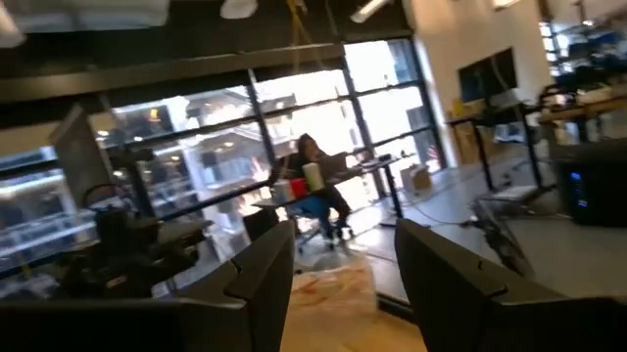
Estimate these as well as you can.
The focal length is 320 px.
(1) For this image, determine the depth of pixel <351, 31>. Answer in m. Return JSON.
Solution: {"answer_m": 4.641}
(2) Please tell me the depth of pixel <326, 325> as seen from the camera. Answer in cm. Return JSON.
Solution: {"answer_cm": 50.5}
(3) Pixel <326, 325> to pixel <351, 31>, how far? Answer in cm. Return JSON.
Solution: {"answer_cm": 478.2}
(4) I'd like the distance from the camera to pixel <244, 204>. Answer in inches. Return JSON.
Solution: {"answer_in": 152.1}
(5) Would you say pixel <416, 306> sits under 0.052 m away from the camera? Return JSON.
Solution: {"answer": false}
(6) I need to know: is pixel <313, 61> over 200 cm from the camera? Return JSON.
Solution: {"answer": true}
